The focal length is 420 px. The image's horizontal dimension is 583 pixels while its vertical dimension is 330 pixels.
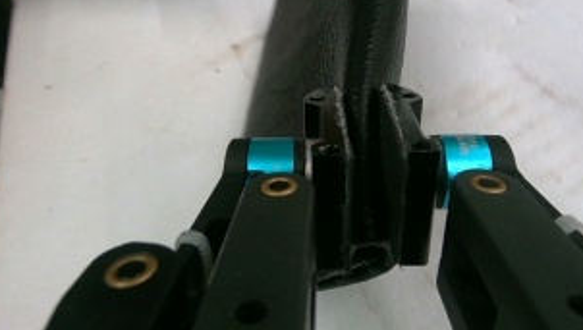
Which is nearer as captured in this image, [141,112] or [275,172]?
[275,172]

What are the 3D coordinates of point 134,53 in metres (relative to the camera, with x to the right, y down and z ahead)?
(-0.099, -0.071, 0.270)

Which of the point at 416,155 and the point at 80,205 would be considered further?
the point at 80,205

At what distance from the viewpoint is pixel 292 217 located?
0.070 meters

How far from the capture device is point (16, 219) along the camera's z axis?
0.209 meters

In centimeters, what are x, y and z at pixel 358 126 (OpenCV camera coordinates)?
(1.8, -1.1, 11.4)

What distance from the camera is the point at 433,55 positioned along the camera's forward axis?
214mm

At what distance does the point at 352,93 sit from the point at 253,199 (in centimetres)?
6.1

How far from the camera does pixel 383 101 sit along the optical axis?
4.46 inches

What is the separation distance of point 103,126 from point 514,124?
20.9 cm

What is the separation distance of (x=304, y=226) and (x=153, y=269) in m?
0.023

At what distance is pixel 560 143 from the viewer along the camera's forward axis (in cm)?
16.8

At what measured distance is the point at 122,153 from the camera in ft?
0.721

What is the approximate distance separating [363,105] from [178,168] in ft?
0.379

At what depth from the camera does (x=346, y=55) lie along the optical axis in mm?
136

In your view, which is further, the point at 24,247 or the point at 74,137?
the point at 74,137

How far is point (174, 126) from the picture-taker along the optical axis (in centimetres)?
22.4

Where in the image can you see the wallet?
[342,29]
